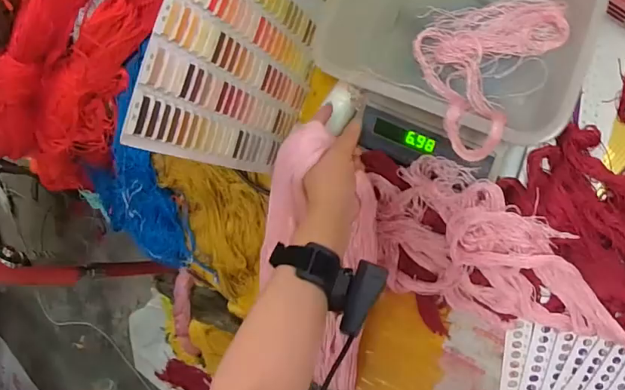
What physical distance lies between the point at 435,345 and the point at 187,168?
0.393m

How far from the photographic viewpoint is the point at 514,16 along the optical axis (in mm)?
447

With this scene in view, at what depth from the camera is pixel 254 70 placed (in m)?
0.493

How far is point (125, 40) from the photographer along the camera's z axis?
0.578 meters

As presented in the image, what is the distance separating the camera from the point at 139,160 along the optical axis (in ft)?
2.096

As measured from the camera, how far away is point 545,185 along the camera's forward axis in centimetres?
46.3

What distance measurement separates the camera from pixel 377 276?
42.8 centimetres

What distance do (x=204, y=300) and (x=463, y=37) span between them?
3.218ft

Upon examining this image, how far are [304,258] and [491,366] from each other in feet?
0.965

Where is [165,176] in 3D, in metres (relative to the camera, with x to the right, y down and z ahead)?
(-0.211, -0.020, 0.637)

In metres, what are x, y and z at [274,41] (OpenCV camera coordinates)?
(-0.048, -0.169, 0.508)

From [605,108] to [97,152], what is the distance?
69.2 cm

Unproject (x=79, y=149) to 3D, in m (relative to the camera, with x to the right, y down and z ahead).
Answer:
(-0.356, -0.052, 0.634)

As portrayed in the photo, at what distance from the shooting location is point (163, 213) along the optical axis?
65.7cm

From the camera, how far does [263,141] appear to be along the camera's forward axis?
56.1 centimetres

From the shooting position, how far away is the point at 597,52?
18.02 inches

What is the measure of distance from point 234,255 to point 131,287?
992 millimetres
